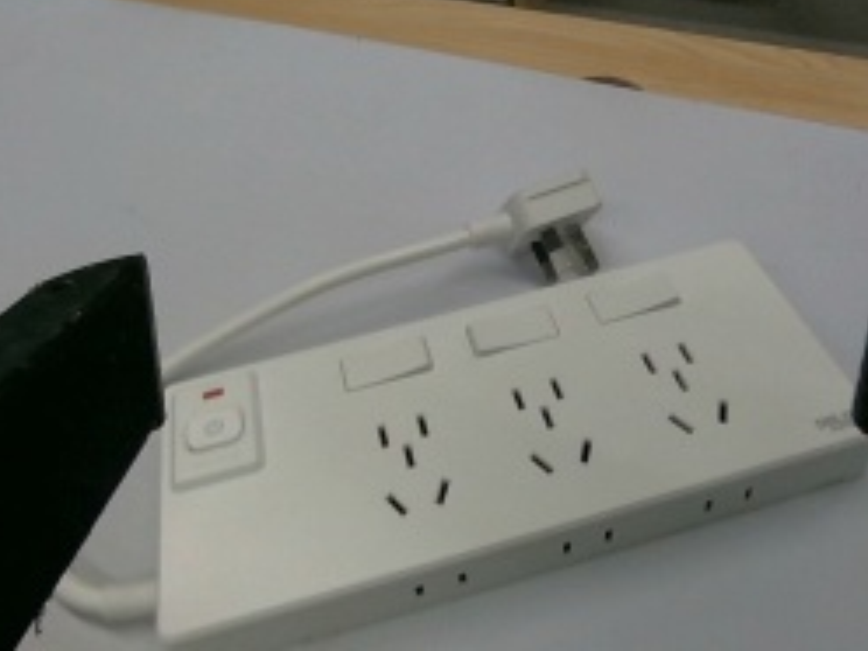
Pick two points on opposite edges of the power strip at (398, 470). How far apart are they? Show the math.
True span: about 20.8 cm
Edges: (162, 532), (826, 360)
Span in pixels = sqrt((826 - 162)^2 + (532 - 360)^2) = 686 px
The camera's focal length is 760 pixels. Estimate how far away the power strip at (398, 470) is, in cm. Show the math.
Depth = focal length * true span / span in pixels = 760 * 20.8 / 686 = 23.0 cm
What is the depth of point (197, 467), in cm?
23.2
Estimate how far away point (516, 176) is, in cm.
35.2
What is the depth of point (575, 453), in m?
0.224
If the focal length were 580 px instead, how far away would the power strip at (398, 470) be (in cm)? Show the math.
Depth = focal length * true span / span in pixels = 580 * 20.8 / 686 = 17.6 cm
